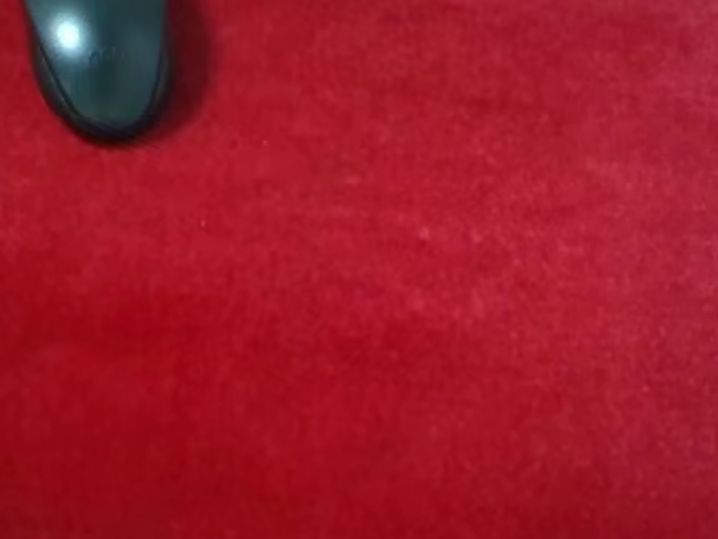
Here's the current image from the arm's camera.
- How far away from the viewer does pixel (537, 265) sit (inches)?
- approximately 18.0 inches
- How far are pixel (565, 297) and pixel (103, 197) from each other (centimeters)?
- approximately 16.7 centimeters
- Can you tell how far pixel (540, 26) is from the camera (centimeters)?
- approximately 53.6 centimeters
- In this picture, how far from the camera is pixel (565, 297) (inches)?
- approximately 17.7 inches
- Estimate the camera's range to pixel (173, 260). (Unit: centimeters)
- approximately 44.7 centimeters
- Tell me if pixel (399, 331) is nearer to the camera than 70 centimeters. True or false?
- true
